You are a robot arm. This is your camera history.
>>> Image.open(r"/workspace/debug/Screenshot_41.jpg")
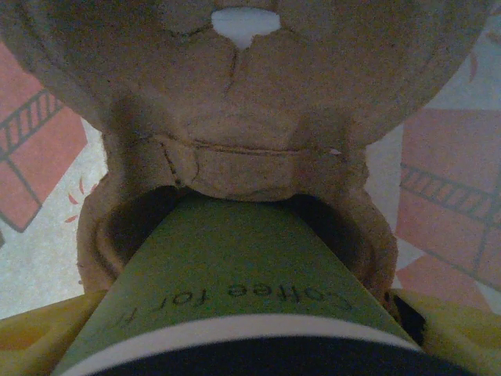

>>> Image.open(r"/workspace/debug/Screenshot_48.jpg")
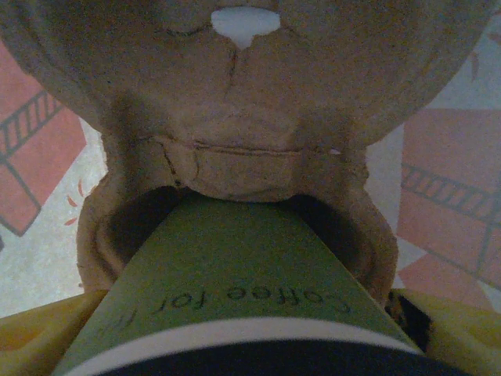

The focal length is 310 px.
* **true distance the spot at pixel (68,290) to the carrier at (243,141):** 0.152 meters
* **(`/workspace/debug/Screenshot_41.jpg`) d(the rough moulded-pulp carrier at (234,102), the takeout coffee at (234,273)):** 0.051 meters
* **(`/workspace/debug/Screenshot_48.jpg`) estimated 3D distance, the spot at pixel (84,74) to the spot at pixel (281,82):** 0.056 meters
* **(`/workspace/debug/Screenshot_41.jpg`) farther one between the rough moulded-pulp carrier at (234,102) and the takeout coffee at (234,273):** the rough moulded-pulp carrier
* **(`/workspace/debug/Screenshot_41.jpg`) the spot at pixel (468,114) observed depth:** 0.106 meters
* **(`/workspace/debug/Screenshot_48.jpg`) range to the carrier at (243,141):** 0.089 meters
